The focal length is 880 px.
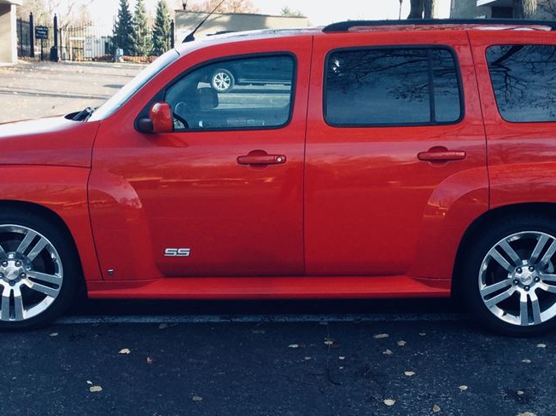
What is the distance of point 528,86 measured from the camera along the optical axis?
5790 mm

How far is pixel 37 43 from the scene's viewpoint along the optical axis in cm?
6101

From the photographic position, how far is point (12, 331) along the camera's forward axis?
19.4ft

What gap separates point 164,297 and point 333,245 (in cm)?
115

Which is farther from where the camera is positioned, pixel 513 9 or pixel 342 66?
pixel 513 9

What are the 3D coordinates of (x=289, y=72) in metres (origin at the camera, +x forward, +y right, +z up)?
(5.83, 0.08, 0.88)

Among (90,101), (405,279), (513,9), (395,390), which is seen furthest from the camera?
(90,101)

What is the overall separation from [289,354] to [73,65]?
4717 cm

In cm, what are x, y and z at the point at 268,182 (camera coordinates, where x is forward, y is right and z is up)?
(565, -6, 16)

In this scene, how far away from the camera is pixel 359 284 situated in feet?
19.0

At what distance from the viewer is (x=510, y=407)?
4.64 meters

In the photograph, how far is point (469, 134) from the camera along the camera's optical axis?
568 cm

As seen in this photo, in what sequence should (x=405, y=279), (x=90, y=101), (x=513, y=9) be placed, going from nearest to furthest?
1. (x=405, y=279)
2. (x=513, y=9)
3. (x=90, y=101)

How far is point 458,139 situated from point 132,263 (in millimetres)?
2245

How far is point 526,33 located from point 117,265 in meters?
3.09

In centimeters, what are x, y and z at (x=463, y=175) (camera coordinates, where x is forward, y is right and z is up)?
(563, 119, 21)

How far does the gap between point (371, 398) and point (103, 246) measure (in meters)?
2.04

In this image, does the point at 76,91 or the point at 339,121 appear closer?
the point at 339,121

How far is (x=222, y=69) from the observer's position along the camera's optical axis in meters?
5.85

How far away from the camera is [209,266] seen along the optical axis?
577 cm

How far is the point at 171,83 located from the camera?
5.84 m

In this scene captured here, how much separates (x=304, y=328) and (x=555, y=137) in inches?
82.8

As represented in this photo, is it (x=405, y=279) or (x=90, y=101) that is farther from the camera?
(x=90, y=101)
